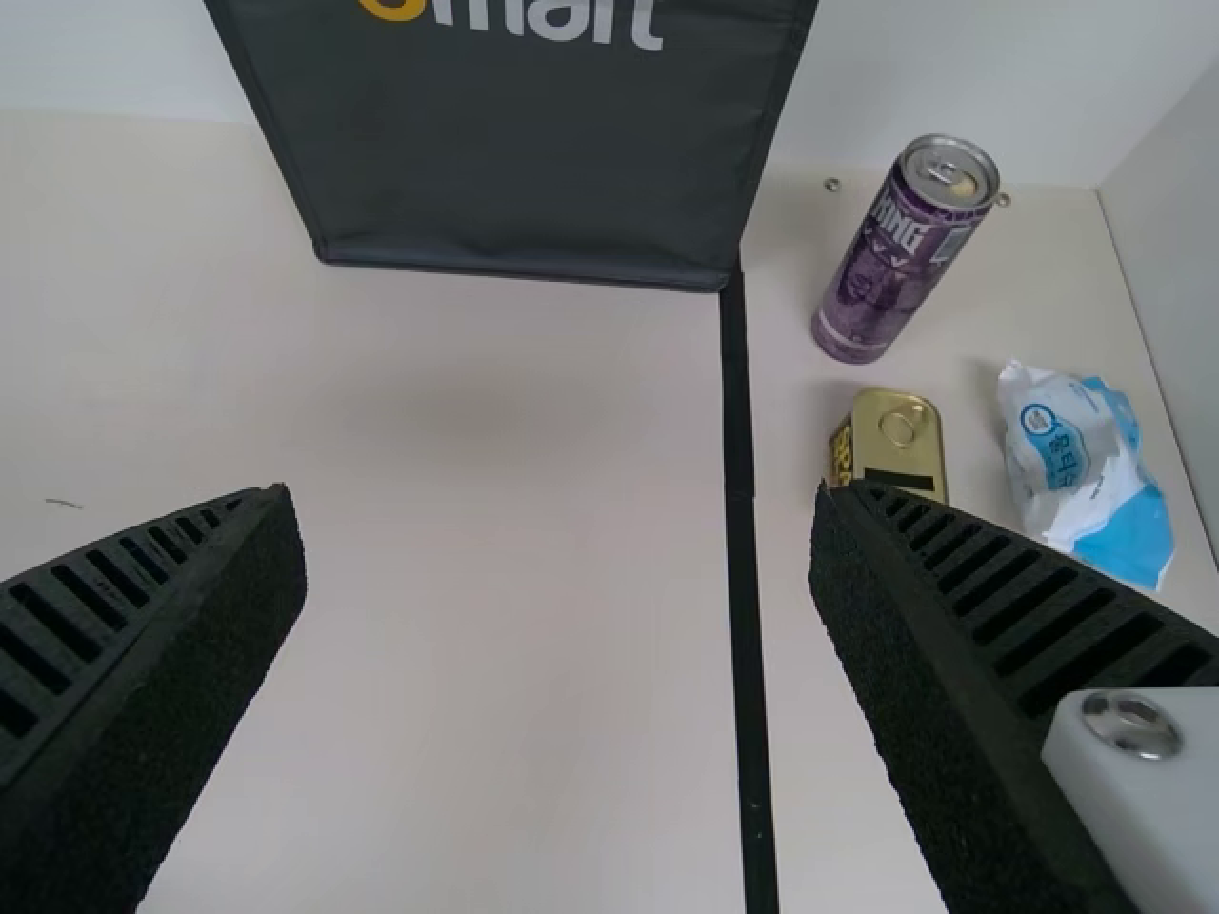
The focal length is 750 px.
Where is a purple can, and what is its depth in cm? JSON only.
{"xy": [905, 248], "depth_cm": 41.6}
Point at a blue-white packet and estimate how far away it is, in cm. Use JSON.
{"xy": [1086, 469], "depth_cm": 43.4}
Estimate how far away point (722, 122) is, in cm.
41.0
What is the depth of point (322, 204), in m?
0.483
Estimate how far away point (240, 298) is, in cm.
50.8
